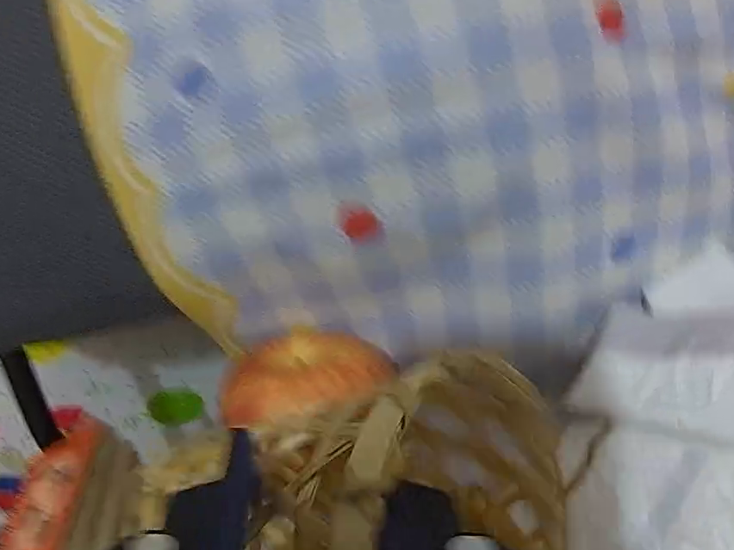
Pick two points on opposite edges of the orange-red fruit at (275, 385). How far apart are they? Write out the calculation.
Actual size ≈ 7.5 cm
Edges: (219, 408), (376, 346)
Apparent size = √((376 − 219)² + (408 − 346)²) = 169 px
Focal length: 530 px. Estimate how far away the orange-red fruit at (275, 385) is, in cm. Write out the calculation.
Depth = focal length × actual size ÷ apparent size = 530 × 7.5 ÷ 169 = 23.5 cm
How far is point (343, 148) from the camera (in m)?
0.188
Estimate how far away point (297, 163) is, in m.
0.194
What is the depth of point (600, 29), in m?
0.150
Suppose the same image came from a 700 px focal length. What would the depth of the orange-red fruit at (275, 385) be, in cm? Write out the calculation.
Depth = focal length × actual size ÷ apparent size = 700 × 7.5 ÷ 169 = 31.1 cm
